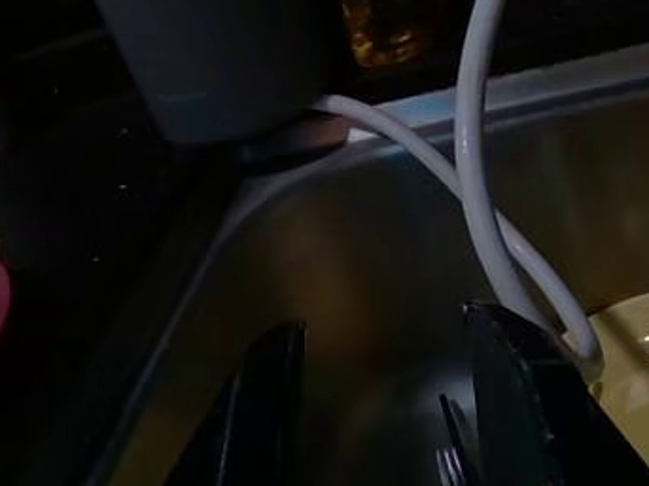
Between point (354, 201) and point (226, 433), the one more in the foreground is point (226, 433).
Point (237, 191) lies at roughly 42cm from the camera.
From where the picture was taken, point (328, 207) is about 41cm away.
From where the picture was taken, point (502, 445) is about 9cm away.
Point (354, 169) is at a depth of 41cm.
Point (366, 101) sits 42cm from the camera.
A string stretched from point (226, 433) to point (354, 201) would measure 33cm.
